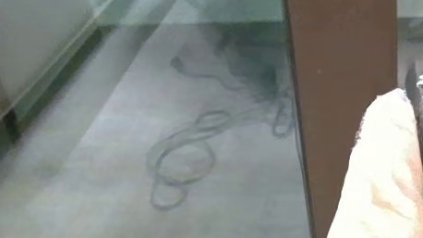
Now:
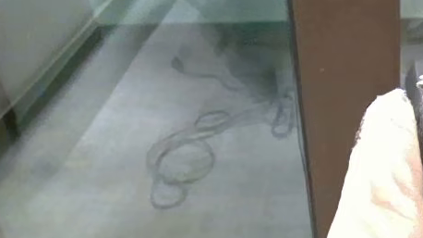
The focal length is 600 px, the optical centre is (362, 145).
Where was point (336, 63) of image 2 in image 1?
[336, 63]
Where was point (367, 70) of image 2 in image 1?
[364, 71]
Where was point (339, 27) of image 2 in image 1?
[339, 26]
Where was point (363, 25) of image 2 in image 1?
[363, 24]
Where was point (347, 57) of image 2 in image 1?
[348, 57]
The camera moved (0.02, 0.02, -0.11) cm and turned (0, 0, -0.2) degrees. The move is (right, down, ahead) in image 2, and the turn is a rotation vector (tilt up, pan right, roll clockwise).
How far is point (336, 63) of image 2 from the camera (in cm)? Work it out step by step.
Match in image 1: (336, 63)
Lens distortion: small
Corrected for the turn = (336, 63) rotated by (0, 0, 0.2) degrees = (336, 63)
Disparity in x = 336 - 336 = 0 px, too small to triangulate
Estimated depth ≈ 40.3 cm
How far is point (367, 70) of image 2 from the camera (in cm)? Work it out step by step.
Match in image 1: (364, 71)
Lens distortion: small
Corrected for the turn = (364, 71) rotated by (0, 0, 0.2) degrees = (364, 71)
Disparity in x = 364 - 367 = -3 px, too small to triangulate
Estimated depth ≈ 40.5 cm
